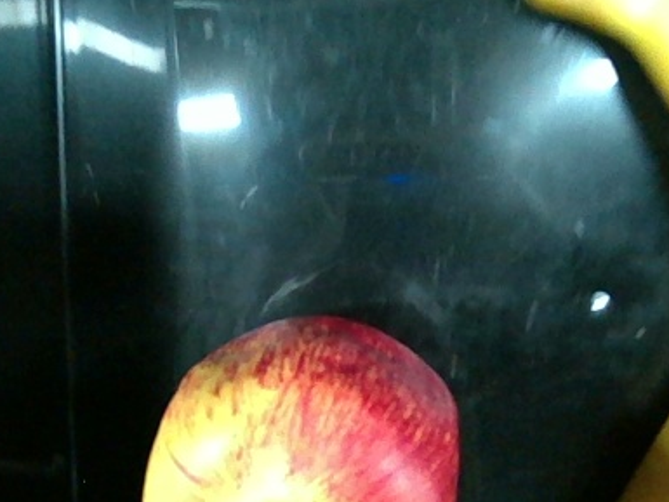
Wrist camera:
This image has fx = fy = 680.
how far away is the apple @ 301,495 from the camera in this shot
11.9 cm.
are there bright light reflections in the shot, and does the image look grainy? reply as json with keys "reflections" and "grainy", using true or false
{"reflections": true, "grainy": true}
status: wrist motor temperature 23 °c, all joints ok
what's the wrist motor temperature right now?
23 °c
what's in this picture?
a red and yellow fruit that looks like an apple sits in front of a scuffed, glossy black surface reflecting bright lights, with yellow shapes at the right edge.
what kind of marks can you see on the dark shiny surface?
light scratches and scuffs
